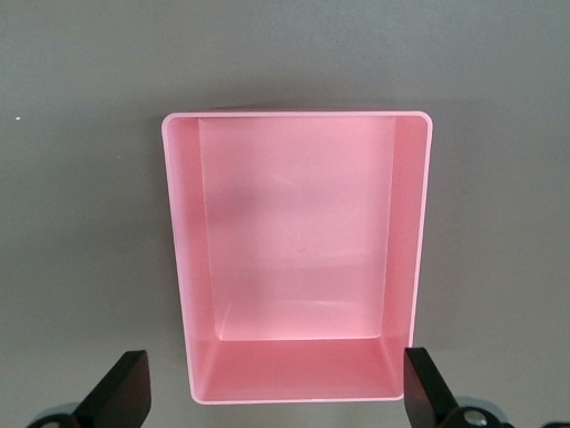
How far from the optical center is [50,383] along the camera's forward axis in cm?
60.5

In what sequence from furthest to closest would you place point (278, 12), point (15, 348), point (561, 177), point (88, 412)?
point (15, 348) > point (561, 177) > point (278, 12) > point (88, 412)

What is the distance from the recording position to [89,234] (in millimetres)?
527

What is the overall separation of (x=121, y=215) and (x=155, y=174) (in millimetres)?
67

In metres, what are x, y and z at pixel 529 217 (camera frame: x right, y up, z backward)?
(0.296, -0.005, -0.507)

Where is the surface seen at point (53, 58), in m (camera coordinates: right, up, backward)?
(-0.243, 0.164, -0.457)

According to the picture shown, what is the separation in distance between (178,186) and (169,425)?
39.0 centimetres

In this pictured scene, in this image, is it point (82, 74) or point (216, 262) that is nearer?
point (82, 74)

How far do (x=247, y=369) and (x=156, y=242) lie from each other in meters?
0.19

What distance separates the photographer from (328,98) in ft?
1.52

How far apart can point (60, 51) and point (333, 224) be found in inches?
13.84

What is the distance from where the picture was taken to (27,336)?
22.78 inches

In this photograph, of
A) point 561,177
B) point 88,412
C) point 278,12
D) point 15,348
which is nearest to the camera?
point 88,412

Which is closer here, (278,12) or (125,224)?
(278,12)

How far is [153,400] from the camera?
0.61m

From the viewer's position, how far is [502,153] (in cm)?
48.0

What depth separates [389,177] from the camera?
0.49 m

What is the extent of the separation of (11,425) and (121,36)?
55.8cm

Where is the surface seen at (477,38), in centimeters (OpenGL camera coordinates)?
(20.3, 18.6, -43.8)

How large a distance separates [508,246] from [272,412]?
392mm

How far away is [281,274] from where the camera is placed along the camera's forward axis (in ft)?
1.78

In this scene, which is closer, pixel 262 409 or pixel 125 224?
pixel 125 224

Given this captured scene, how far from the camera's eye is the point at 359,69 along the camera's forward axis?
0.45m
